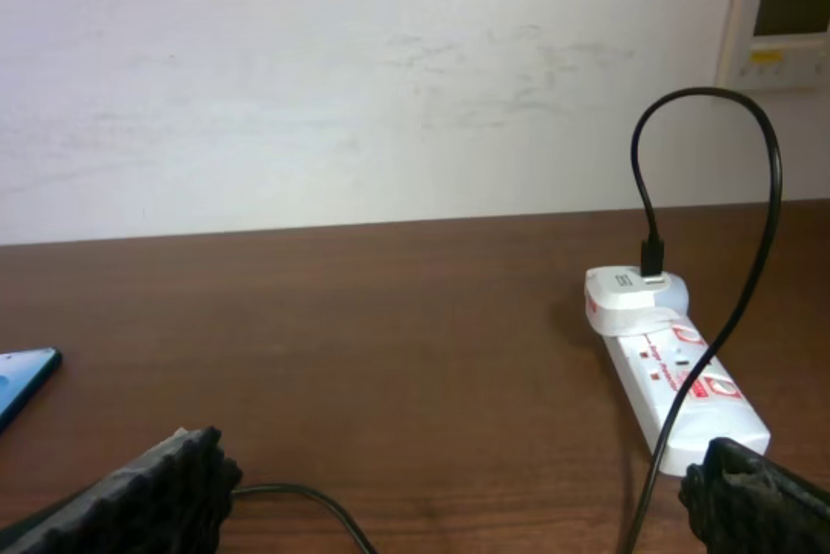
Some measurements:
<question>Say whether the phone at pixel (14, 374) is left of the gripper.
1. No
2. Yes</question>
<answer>2</answer>
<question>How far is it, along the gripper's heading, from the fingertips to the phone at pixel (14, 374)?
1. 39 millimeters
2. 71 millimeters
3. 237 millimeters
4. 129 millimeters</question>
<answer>3</answer>
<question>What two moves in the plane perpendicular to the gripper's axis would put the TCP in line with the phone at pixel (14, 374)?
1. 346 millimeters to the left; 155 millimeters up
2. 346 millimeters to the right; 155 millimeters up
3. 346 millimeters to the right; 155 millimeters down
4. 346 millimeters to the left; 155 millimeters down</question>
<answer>4</answer>
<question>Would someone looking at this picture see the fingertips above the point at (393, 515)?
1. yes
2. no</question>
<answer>1</answer>
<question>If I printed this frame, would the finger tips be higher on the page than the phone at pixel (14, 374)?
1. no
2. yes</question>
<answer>1</answer>
